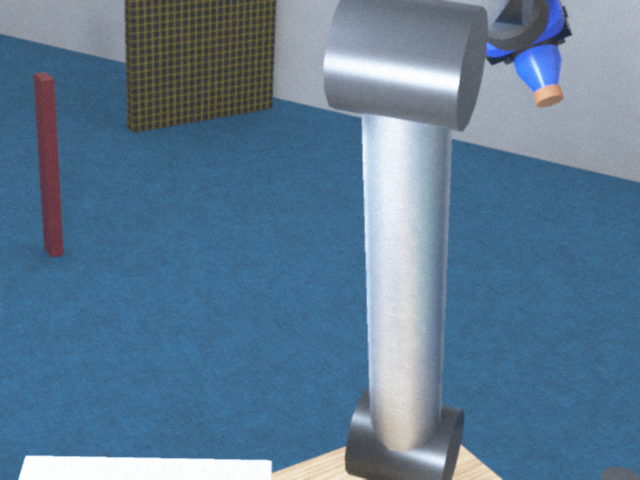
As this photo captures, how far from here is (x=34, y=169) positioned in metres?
3.34

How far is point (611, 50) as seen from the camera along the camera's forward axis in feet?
11.10

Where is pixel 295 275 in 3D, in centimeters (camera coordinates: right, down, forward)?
(-6.1, 8.8, 285.7)

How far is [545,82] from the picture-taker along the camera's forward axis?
1.24 m

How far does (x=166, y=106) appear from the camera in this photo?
3.65m

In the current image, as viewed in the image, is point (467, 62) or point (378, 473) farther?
point (378, 473)

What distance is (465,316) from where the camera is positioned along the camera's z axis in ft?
8.94

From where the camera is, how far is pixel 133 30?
11.410ft

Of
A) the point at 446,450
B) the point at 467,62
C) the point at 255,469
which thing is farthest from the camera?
the point at 446,450

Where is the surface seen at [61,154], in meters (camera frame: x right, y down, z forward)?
(-0.773, -0.256, 3.447)

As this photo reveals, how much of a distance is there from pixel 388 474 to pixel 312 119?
9.509ft

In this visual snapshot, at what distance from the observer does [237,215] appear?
10.307 ft

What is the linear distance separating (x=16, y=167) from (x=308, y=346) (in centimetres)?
123.9

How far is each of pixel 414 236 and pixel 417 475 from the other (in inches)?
10.36

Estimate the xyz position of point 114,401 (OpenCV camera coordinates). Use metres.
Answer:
(-0.418, 0.328, 2.342)

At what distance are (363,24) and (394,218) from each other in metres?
0.15

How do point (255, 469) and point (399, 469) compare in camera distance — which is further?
point (399, 469)

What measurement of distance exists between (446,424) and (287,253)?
1997 millimetres

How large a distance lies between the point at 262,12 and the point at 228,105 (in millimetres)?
321

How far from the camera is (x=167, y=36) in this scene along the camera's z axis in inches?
139.77

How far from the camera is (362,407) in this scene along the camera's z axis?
3.259 feet

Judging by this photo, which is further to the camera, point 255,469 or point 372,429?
point 372,429

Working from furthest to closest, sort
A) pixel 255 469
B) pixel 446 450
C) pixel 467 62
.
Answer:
pixel 446 450
pixel 255 469
pixel 467 62
